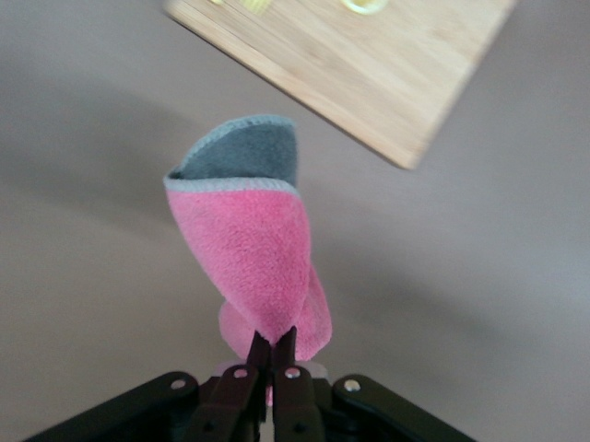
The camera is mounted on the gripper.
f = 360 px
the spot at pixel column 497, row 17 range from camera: 17.1 inches
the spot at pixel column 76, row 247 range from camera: 16.2 inches
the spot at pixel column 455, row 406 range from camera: 22.9 inches
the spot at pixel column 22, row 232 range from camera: 15.6 inches
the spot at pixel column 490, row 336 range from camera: 22.2 inches
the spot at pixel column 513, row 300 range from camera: 21.9 inches
